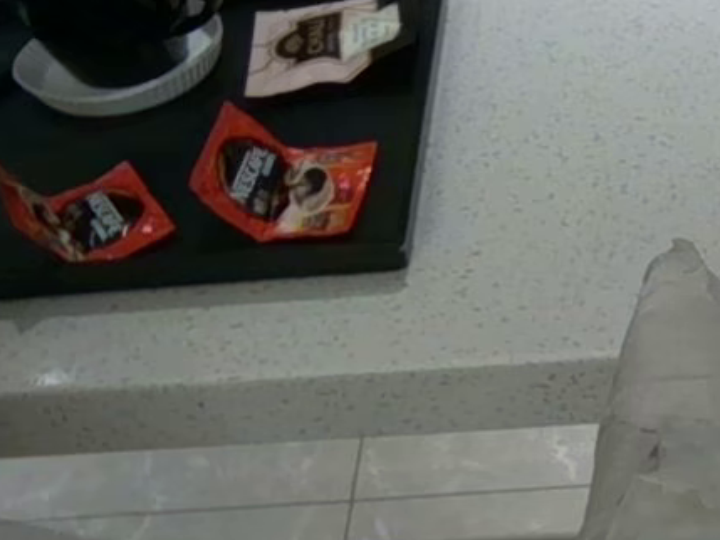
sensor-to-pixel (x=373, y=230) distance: 49.2 cm
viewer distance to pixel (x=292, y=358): 44.8 cm
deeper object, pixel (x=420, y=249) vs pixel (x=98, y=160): pixel (x=98, y=160)
